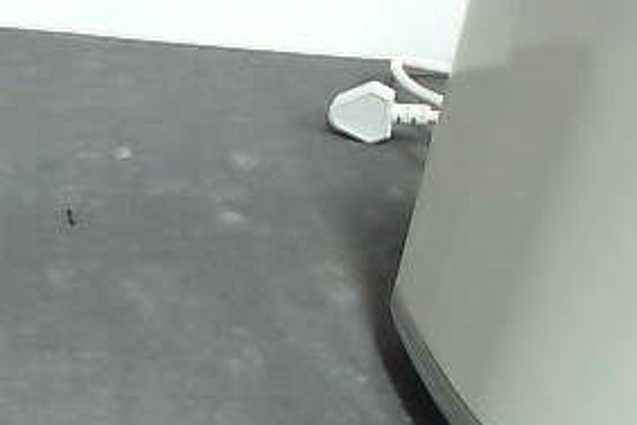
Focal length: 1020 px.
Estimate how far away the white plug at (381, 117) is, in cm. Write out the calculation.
True size ≈ 3.3 cm
Edges: (369, 143), (394, 90)
Size in the image = √((394 - 369)² + (143 - 90)²) = 59 px
Distance = focal length · true size / size in the image = 1020 · 3.3 / 59 = 57.1 cm
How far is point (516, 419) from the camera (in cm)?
30.6
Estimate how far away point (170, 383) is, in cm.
37.3
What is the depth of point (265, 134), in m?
0.595
